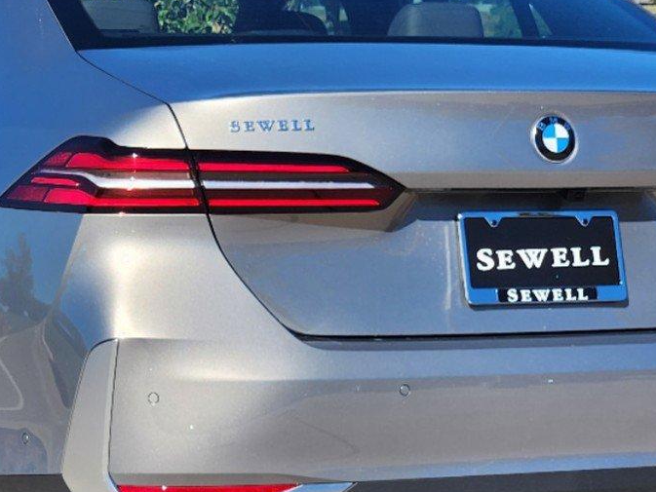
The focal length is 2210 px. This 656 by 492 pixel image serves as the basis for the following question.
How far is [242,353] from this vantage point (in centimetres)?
414

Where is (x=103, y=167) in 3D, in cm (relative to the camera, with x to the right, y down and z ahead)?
(-42, -15, 417)

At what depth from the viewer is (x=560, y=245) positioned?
4.35 meters

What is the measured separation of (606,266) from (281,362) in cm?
71

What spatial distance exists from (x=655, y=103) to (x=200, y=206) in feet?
3.18

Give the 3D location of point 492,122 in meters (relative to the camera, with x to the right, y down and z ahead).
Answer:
(0.32, -0.24, 4.30)

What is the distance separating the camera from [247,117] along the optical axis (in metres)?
4.15

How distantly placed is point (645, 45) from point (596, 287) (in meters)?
0.91

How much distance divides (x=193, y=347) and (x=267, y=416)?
19cm

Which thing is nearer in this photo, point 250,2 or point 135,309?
point 135,309

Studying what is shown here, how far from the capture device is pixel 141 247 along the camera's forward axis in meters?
4.11

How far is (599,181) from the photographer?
14.3ft

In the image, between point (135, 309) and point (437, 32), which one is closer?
point (135, 309)

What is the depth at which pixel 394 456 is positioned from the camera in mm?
4219

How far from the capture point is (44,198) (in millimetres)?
4260

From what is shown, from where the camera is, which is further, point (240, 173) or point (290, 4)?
point (290, 4)

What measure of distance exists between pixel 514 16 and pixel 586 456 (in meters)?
1.26

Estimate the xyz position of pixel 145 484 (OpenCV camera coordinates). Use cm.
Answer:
(-34, 45, 416)

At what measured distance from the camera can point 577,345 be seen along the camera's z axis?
4.33 meters

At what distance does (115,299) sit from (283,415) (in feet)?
1.26

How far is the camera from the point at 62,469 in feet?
13.8
